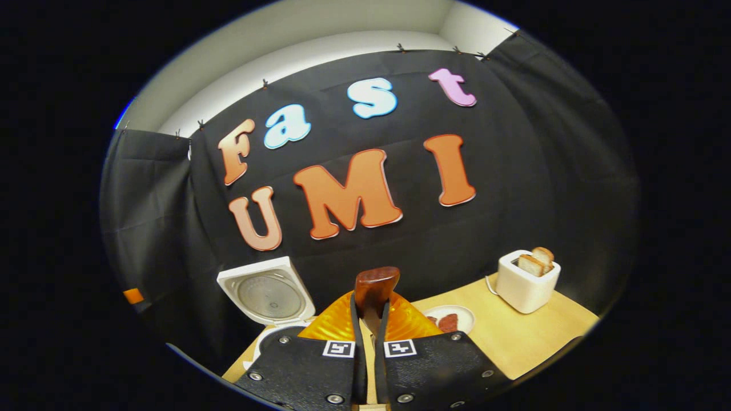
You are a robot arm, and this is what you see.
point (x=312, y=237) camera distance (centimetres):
70.9
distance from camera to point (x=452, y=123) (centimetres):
60.7
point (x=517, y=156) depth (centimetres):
58.6
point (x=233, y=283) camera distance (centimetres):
34.0
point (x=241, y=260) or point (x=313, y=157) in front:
point (x=313, y=157)
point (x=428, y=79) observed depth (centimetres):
58.8
